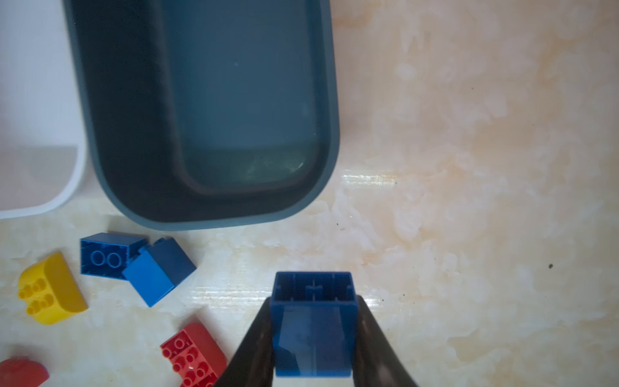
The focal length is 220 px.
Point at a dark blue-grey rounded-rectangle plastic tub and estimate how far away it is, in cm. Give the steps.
Position in the image: (329, 100)
Opposite edges: (83, 118), (337, 100)
Apparent span = √((337 - 83)² + (118 - 100)²) = 255 px
Physical span ≈ 16.2 cm
Depth = focal length × physical span / apparent span = 220 × 16.2 / 255 = 14.0 cm
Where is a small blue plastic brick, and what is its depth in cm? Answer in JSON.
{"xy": [313, 338], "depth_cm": 7.8}
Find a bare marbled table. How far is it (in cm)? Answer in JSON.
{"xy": [469, 168], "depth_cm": 18.9}
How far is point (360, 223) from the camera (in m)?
0.199
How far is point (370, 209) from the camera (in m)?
0.198
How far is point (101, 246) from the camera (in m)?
0.203
